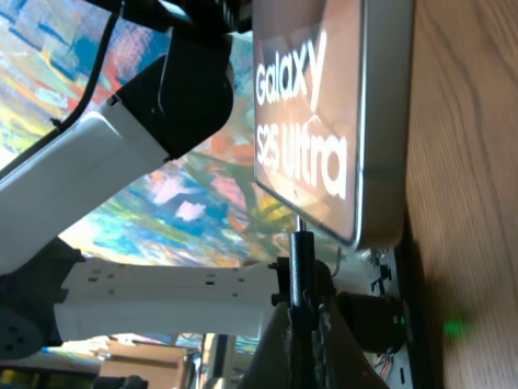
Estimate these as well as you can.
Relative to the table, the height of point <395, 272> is 31 mm.
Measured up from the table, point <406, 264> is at 16 mm.
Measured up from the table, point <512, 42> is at 0 mm.
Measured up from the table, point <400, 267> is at 24 mm.
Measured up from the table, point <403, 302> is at 27 mm.
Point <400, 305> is 29 mm above the table.
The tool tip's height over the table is 233 mm.
